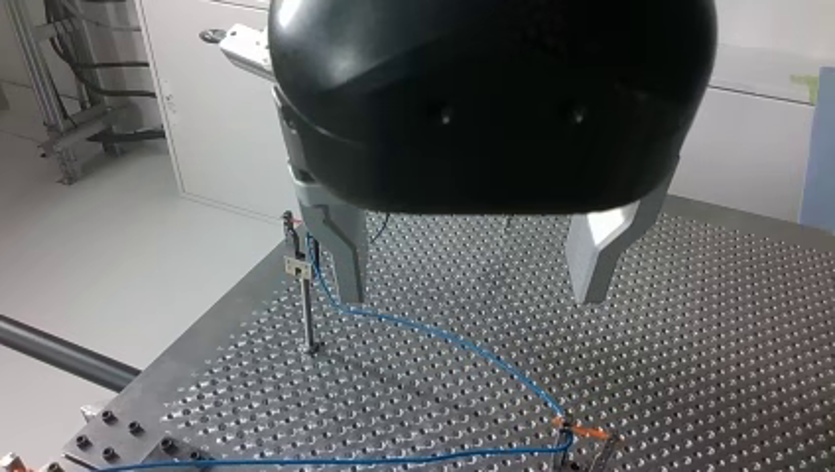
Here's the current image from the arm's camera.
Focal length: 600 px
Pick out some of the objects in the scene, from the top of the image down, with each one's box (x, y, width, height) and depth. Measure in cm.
- white cabinet: [138, 0, 159, 220], 192.0 cm
- metal frame stand: [6, 0, 118, 185], 216.6 cm
- white cabinet: [670, 88, 143, 134], 128.4 cm
- black hose: [89, 130, 76, 14], 226.9 cm
- metal post stand: [284, 210, 37, 144], 56.0 cm
- black hose: [0, 315, 140, 76], 63.2 cm
- orange clip: [553, 417, 57, 24], 52.4 cm

